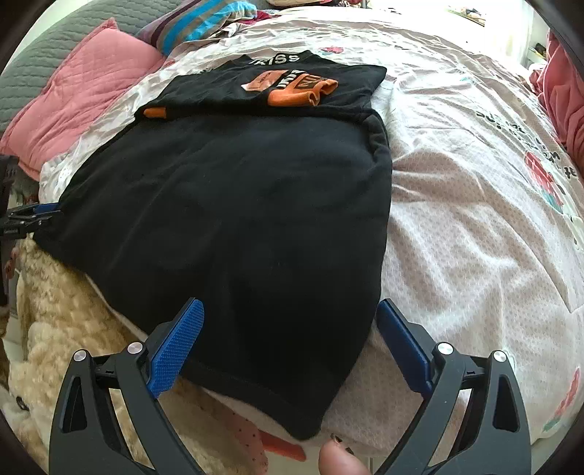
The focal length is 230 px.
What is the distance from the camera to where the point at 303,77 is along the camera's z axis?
0.764ft

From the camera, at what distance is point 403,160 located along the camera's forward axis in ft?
0.508

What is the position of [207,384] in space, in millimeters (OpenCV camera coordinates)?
(-52, 91, 113)

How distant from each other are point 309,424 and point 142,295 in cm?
14.3

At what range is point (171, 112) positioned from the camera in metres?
0.247

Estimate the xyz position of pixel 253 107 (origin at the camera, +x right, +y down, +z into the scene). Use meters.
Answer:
(-0.040, -0.146, 0.214)

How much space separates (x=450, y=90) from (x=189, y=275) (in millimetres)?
432

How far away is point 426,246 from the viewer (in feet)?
0.406

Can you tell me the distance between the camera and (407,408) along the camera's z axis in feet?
0.272

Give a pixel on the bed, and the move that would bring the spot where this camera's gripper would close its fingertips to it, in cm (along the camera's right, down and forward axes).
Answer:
(475, 205), offset (14.4, -6.4, 0.0)

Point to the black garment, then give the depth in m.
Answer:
(234,205), 0.148 m

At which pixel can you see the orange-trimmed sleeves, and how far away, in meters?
[303, 96], 0.200 meters

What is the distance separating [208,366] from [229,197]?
115mm

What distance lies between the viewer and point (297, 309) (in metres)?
0.115

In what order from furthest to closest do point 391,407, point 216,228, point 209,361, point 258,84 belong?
point 258,84
point 216,228
point 209,361
point 391,407

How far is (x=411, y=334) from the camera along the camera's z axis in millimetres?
76

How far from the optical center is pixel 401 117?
7.54 inches

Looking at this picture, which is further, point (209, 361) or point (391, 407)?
point (209, 361)

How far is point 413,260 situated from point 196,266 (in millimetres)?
135

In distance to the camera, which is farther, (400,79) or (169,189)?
(400,79)
